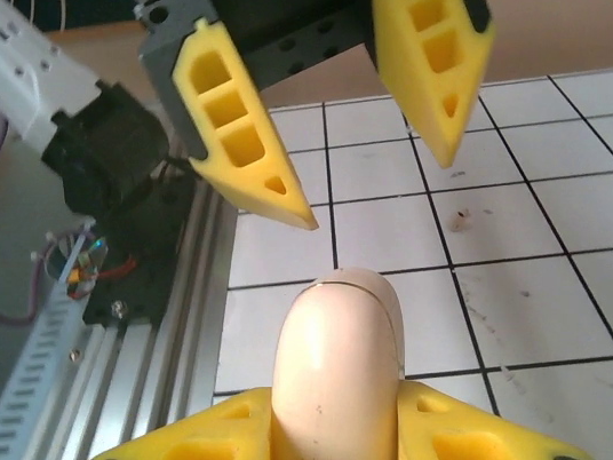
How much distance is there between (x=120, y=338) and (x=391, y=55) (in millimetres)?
341

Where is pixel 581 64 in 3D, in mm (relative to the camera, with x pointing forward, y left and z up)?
(603, -374, 225)

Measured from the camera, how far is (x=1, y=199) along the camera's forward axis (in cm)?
55.9

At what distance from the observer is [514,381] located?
1.009 ft

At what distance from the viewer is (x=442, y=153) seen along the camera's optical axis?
0.446 ft

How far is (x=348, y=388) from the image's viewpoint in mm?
73

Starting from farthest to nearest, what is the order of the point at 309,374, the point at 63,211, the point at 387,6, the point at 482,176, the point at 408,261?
the point at 63,211
the point at 482,176
the point at 408,261
the point at 387,6
the point at 309,374

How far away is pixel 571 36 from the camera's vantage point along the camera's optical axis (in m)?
0.627

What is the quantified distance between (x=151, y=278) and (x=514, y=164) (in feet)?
1.260

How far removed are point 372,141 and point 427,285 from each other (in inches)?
8.78

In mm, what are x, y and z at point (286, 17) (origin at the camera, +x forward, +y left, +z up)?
(166, 7, 77)

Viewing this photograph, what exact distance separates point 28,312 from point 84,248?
8.2 cm

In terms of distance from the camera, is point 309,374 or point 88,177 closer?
point 309,374

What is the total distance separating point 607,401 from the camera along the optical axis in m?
0.288

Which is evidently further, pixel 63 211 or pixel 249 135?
pixel 63 211

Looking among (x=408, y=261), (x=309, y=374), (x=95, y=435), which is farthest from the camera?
(x=408, y=261)

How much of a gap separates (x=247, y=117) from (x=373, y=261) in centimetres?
29.1

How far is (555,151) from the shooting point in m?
0.480

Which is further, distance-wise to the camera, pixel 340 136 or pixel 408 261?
pixel 340 136

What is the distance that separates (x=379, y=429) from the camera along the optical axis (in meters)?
0.074

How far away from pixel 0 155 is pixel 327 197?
477 millimetres

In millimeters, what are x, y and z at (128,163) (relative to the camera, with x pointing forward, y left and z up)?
(356, 138, 52)

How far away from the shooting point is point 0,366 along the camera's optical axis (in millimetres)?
381
